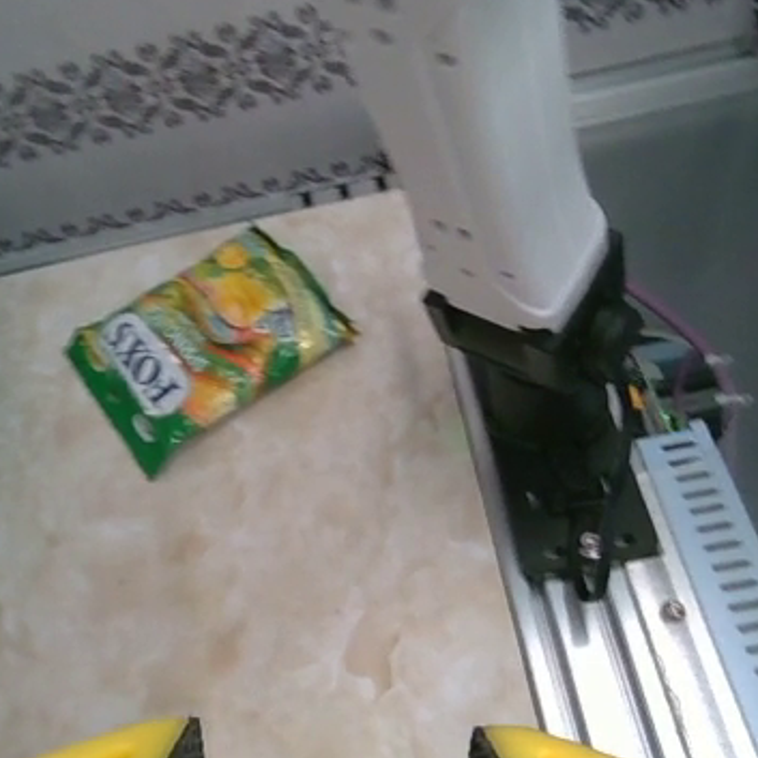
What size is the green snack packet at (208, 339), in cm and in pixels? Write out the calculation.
Real size ≈ 16.4 cm
Endpoints: (104, 411), (309, 270)
Size in pixels = √((309 - 104)² + (411 - 270)²) = 249 px
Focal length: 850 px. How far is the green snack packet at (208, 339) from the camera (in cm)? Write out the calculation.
Depth = focal length · real size / size in pixels = 850 · 16.4 / 249 = 56.0 cm
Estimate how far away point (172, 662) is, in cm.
44.9
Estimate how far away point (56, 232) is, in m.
0.729
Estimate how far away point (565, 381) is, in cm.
37.5
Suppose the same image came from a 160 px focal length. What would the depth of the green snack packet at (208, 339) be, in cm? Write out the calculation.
Depth = focal length · real size / size in pixels = 160 · 16.4 / 249 = 10.5 cm
